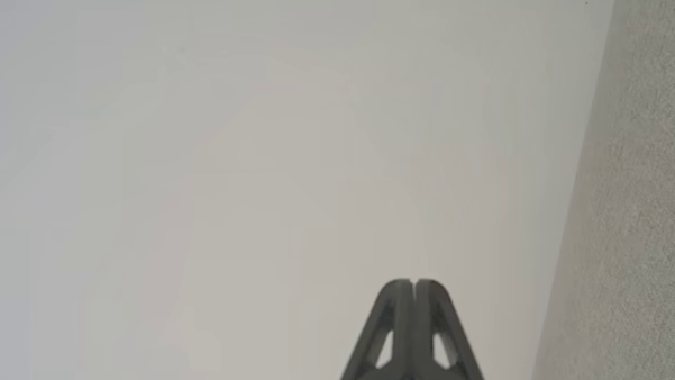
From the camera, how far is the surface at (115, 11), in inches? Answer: 22.1 in
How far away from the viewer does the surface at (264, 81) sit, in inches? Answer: 23.0 in
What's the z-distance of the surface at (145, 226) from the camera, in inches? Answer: 24.5 in
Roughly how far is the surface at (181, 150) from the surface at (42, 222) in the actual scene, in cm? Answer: 16.9 cm
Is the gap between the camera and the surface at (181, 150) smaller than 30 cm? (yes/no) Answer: no
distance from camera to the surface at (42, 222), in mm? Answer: 621 mm
